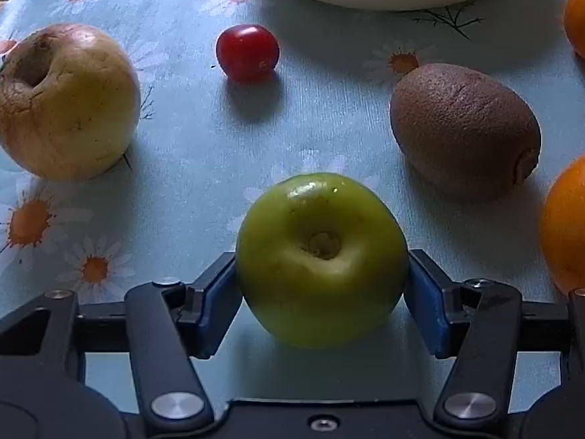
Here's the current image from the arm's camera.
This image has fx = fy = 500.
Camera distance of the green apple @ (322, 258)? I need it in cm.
About 12.4 centimeters
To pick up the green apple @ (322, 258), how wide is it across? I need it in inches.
About 1.8 inches
